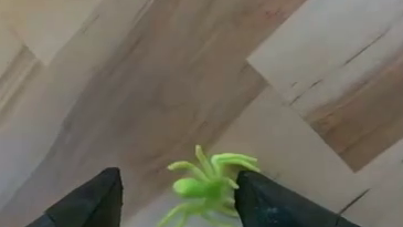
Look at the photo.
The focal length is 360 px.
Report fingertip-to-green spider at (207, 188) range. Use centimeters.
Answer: 0.8 centimetres
